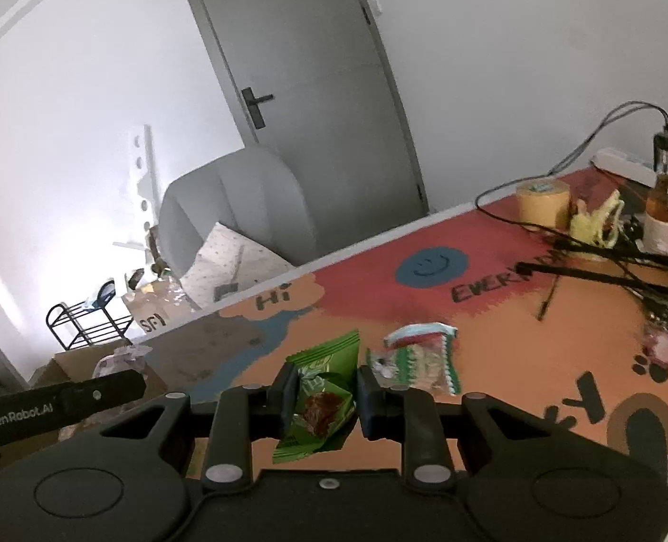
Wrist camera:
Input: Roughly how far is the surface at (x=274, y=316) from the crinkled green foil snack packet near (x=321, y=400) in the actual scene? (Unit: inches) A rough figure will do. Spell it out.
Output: Fourteen inches
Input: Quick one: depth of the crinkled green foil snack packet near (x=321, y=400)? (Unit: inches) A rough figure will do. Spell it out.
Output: Five inches
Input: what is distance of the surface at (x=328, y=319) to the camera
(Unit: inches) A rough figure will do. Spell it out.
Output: Sixteen inches
